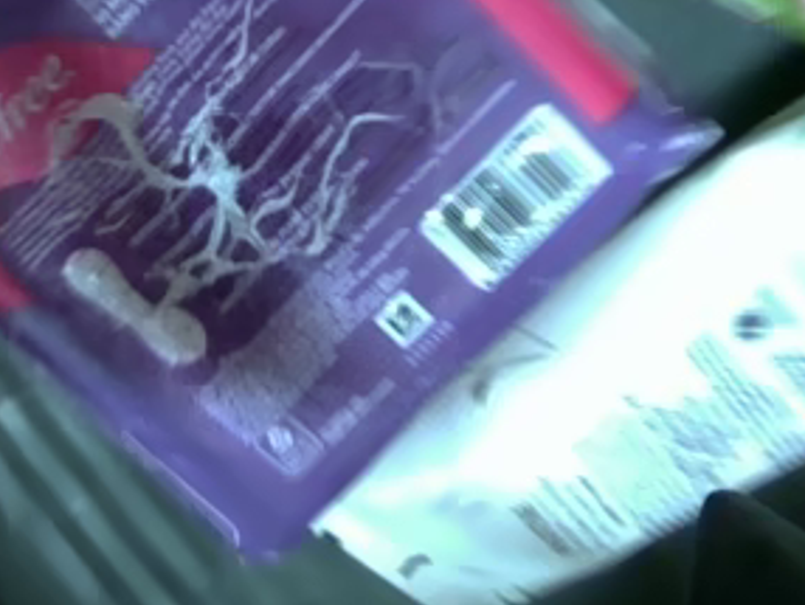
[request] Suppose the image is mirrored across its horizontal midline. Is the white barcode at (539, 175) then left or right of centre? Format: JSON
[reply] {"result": "right"}
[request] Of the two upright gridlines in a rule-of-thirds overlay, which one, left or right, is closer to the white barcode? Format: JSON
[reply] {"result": "right"}
